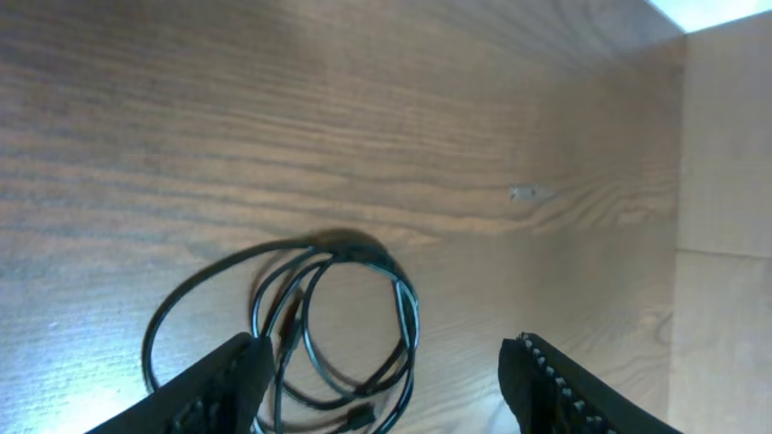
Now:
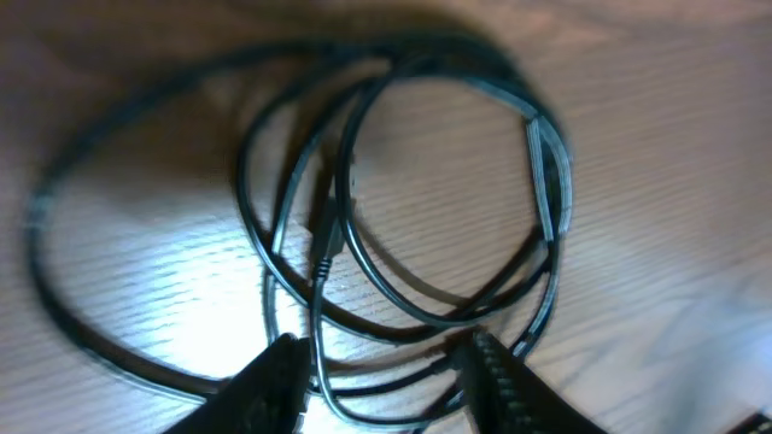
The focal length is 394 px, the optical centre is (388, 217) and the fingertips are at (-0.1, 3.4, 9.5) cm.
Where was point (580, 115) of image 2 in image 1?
[421, 278]
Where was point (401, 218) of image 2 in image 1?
[327, 332]
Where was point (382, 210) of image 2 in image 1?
[318, 327]
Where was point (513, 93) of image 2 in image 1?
[385, 269]
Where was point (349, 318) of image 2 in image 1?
[296, 392]
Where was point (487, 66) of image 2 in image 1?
[374, 257]
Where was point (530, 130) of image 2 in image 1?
[396, 286]
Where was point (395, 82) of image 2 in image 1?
[333, 264]
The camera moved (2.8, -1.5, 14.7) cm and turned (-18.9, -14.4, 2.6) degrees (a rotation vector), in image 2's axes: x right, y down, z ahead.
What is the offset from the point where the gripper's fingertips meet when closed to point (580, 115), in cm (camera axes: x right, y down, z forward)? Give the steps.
In image 1: (421, 278)
Lens distortion: small
With the camera's turn undone = (421, 278) rotated by (18.9, 14.4, -2.6) degrees = (526, 142)
Shift in x = 526 − 580 = -54 px
Pixels from centre = 526 − 388 = 138 px
Depth = (focal length × move right − pixels from centre × move ahead) ÷ shift = (394 × 2.8 − 138 × 14.7) ÷ (-54) = (1103.2 − 2028.6) ÷ (-54) = -925.4 ÷ (-54) = 17.1 cm
Right of the camera = (x − centre x) × depth ÷ focal length = (580 − 388) × 17.1 ÷ 394 = 8.3 cm
Down from the camera = (y − centre y) × depth ÷ focal length = (115 − 217) × 17.1 ÷ 394 = -4.4 cm
Offset = (right, down, depth) − fingertips = (8.3, -4.4, 17.1) − (-0.1, 3.4, 9.5) = (8.4, -7.8, 7.6) cm
Between the fingers? no
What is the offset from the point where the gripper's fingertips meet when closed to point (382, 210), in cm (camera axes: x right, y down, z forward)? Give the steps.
In image 1: (318, 327)
Lens distortion: small
With the camera's turn undone = (318, 327) rotated by (18.9, 14.4, -2.6) degrees = (421, 194)
Shift in x = 421 − 382 = 39 px
Pixels from centre = 421 − 388 = 33 px
Depth = (focal length × move right − pixels from centre × move ahead) ÷ shift = (394 × 2.8 − 33 × 14.7) ÷ 39 = (1103.2 − 485.1) ÷ 39 = 618.1 ÷ 39 = 15.8 cm
Right of the camera = (x − centre x) × depth ÷ focal length = (382 − 388) × 15.8 ÷ 394 = -0.2 cm
Down from the camera = (y − centre y) × depth ÷ focal length = (210 − 217) × 15.8 ÷ 394 = -0.3 cm
Offset = (right, down, depth) − fingertips = (-0.2, -0.3, 15.8) − (-0.1, 3.4, 9.5) = (-0.1, -3.7, 6.3) cm
Between the fingers? no
